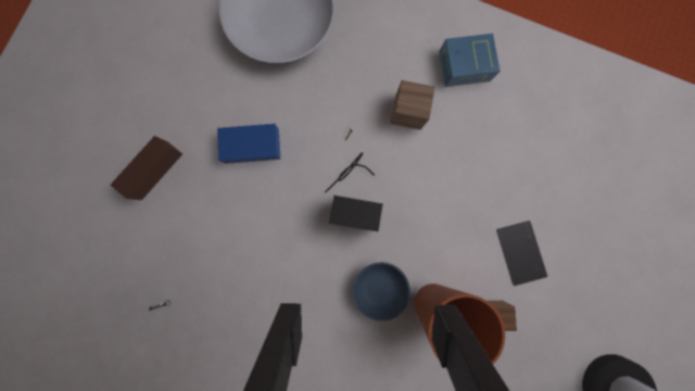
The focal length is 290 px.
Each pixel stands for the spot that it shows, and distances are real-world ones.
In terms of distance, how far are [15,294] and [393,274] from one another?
0.540m

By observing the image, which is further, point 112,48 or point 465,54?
point 112,48

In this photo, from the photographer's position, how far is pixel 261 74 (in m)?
0.444

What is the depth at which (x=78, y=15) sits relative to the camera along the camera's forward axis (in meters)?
0.449

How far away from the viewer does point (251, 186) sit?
427 millimetres

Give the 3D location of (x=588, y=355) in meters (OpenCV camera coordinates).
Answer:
(0.344, 0.229, 0.410)

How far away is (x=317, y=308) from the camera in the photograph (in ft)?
1.350

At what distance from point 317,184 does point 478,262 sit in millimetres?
263

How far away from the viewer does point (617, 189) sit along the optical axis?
43.3 centimetres

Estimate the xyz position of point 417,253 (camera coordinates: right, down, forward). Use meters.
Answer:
(0.103, 0.085, 0.421)

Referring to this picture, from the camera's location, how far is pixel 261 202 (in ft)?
1.394

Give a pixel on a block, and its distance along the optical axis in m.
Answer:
(355, 213), 0.368 m

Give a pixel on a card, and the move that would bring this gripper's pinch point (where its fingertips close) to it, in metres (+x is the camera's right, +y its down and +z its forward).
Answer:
[521, 253], offset (0.248, 0.030, 0.296)

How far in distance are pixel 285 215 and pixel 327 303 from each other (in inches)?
5.57

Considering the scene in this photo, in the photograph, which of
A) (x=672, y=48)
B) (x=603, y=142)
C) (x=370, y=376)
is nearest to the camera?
(x=370, y=376)

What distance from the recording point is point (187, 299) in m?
0.411

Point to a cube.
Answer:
(412, 104)

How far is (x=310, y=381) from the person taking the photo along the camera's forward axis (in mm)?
402

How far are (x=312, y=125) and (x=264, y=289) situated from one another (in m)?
0.252

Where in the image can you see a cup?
(471,311)

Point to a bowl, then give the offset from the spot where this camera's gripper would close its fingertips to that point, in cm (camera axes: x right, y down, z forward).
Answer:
(381, 291), offset (4.0, 8.3, 28.5)
